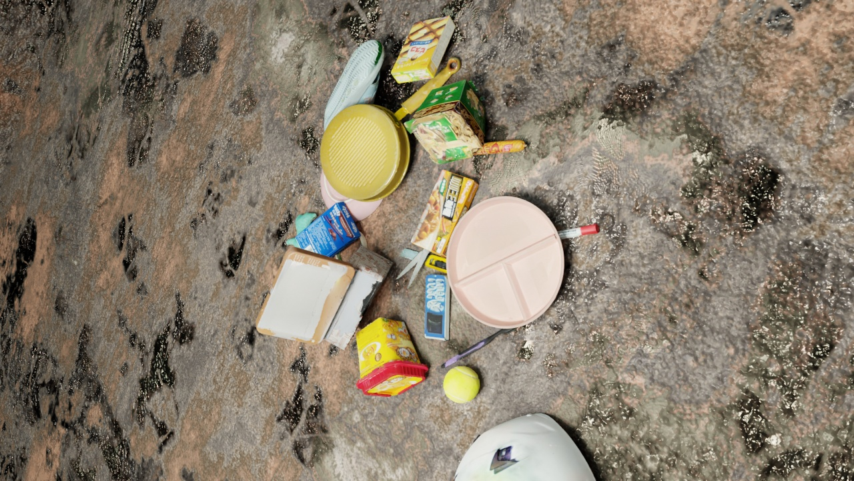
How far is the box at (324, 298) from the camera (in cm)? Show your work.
Opposite edges: (360, 247), (317, 343)
True span ≈ 20.1 cm
Span in the image = √((360 - 317)² + (343 - 247)²) = 105 px
Focal length ≈ 610 px
Distance from the camera = focal length × true span / span in the image = 610 × 20.1 / 105 = 116.8 cm
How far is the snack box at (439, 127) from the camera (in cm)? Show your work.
Opposite edges: (446, 85), (445, 163)
True span ≈ 14.4 cm
Span in the image = √((446 - 445)² + (163 - 85)²) = 78 px
Distance from the camera = focal length × true span / span in the image = 610 × 14.4 / 78 = 112.6 cm
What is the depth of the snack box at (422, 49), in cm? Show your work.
Opposite edges: (437, 18), (408, 82)
True span ≈ 13.7 cm
Span in the image = √((437 - 408)² + (82 - 18)²) = 70 px
Distance from the camera = focal length × true span / span in the image = 610 × 13.7 / 70 = 119.4 cm
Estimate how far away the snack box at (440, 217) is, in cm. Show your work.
Opposite edges: (461, 174), (428, 251)
True span ≈ 15.7 cm
Span in the image = √((461 - 428)² + (251 - 174)²) = 84 px
Distance from the camera = focal length × true span / span in the image = 610 × 15.7 / 84 = 114.0 cm
